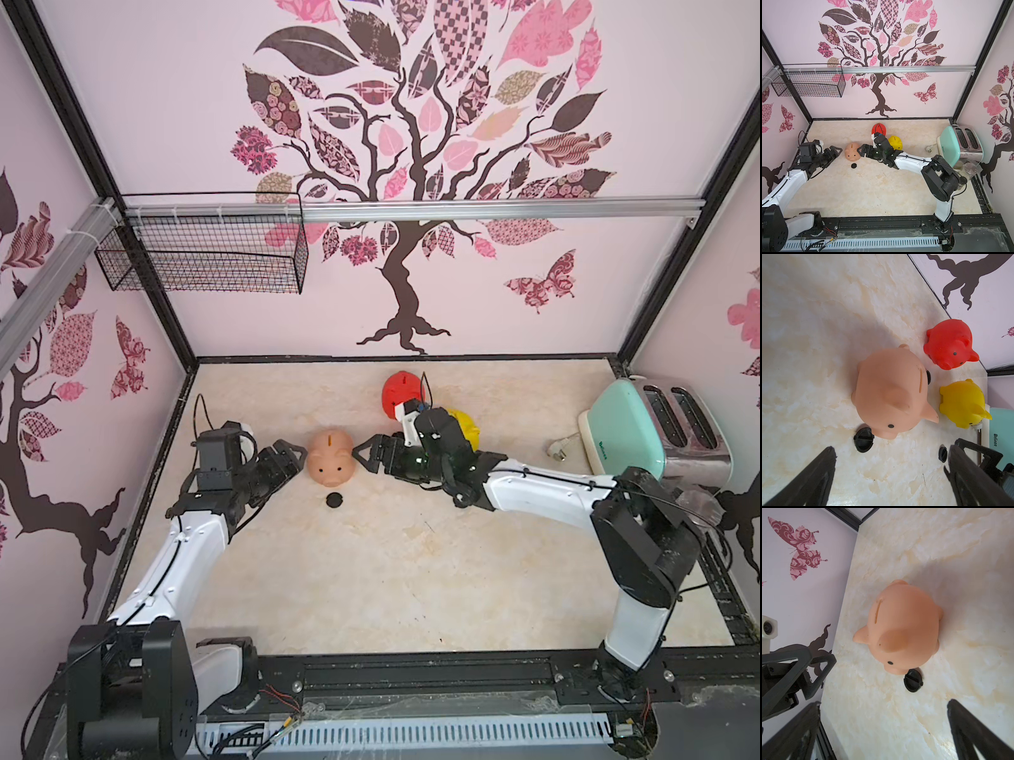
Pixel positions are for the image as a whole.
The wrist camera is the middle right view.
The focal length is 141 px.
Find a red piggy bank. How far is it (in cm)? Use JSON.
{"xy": [949, 343], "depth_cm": 31.6}
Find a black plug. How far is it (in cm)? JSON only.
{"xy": [864, 442], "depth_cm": 22.6}
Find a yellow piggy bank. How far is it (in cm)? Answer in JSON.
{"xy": [963, 403], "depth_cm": 35.3}
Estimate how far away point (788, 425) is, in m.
0.17
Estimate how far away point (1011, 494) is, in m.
0.14
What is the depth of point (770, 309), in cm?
16.2
